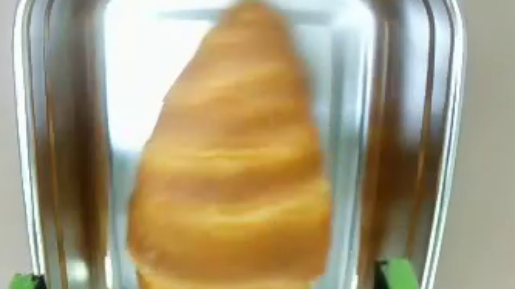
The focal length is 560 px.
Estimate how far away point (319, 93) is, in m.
0.207
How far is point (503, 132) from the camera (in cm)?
20.7
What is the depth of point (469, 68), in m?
0.200
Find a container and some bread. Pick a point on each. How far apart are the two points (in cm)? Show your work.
Container: at (44, 244), depth ≈ 16.9 cm
Bread: at (231, 206), depth ≈ 16.7 cm
Gap across the image ≈ 5.9 cm
Depth gap = 16.9 - 16.7 = 0.2 cm
Distance = √(gap across the image² + depth gap²) = √(5.9² + 0.2²) = 5.9 cm
